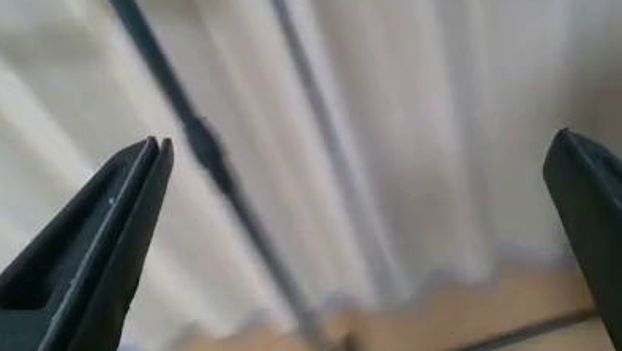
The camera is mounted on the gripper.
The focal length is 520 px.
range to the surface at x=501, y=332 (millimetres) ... 1092
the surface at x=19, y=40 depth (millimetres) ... 688
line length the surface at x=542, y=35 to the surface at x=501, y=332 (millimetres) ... 647
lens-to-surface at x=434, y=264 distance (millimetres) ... 1187
